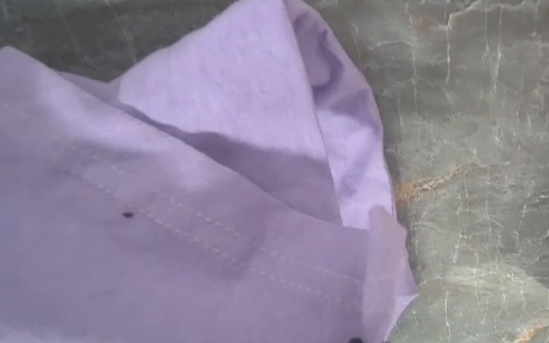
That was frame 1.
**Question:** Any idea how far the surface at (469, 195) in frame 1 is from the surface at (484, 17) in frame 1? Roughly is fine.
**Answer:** ~7 cm

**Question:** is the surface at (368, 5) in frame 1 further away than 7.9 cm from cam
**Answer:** Yes

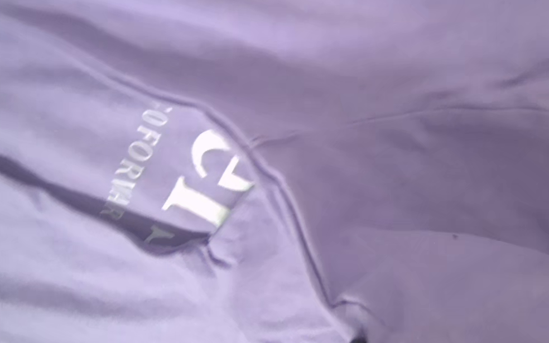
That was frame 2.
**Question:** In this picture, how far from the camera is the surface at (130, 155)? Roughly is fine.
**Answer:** ~18 cm

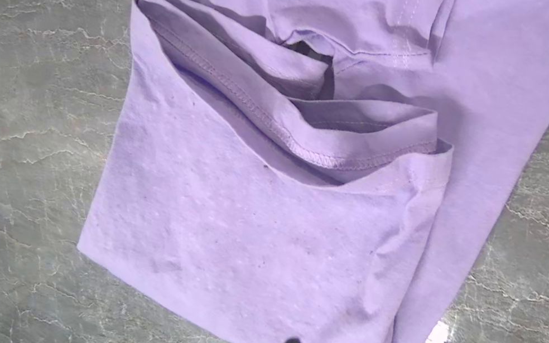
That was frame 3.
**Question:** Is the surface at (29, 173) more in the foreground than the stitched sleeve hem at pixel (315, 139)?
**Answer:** No

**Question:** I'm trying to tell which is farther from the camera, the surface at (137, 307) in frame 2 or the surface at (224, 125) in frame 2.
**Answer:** The surface at (137, 307) in frame 2

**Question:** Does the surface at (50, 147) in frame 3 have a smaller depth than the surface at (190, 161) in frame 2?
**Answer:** No

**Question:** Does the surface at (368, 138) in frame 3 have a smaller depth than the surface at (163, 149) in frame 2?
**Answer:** No

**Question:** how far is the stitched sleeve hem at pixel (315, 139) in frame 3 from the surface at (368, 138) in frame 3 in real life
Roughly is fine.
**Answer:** ~3 cm

